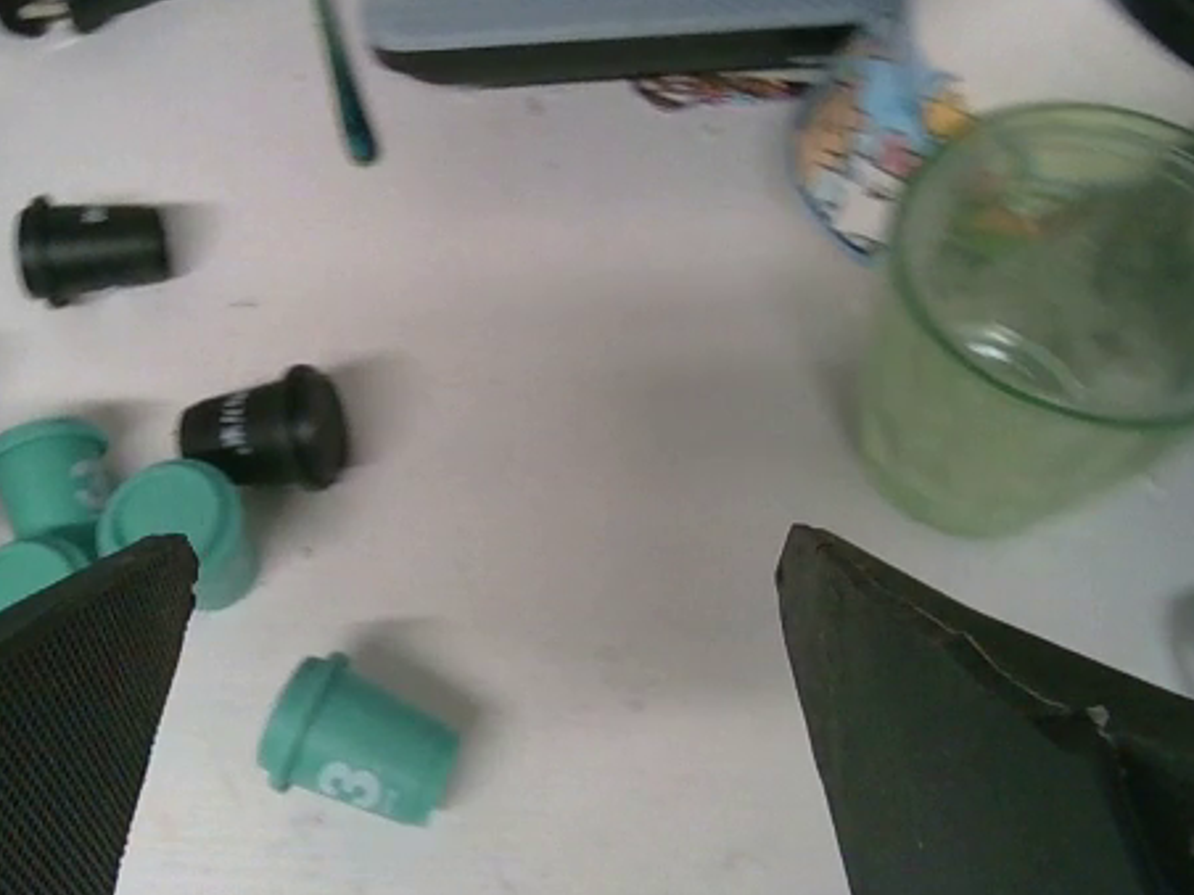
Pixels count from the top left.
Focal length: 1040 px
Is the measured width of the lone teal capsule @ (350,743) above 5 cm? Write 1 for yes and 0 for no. 0
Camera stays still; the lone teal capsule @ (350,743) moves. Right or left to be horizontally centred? Right
